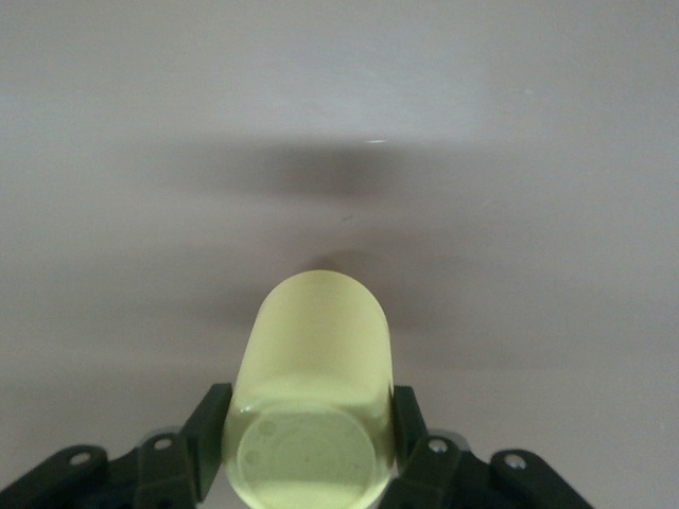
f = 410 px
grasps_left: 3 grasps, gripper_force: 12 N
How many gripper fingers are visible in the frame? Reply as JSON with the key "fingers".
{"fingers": 2}

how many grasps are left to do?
There are 3 grasps left.

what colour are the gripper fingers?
The gripper fingers are black.

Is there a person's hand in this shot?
No, there's no hand in view.

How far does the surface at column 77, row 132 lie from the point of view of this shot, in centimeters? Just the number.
25.3

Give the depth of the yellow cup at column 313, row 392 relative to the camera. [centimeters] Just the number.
12.3

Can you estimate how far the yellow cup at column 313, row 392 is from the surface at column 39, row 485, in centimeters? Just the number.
7.0

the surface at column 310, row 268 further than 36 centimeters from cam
No.

